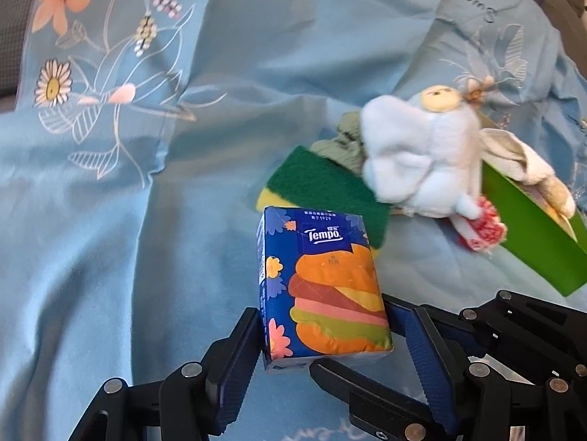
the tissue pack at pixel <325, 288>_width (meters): 0.05
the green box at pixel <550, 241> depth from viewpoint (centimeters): 27
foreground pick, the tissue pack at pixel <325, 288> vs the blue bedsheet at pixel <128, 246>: tissue pack
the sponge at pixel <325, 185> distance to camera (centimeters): 21
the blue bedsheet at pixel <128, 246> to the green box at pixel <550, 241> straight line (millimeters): 399
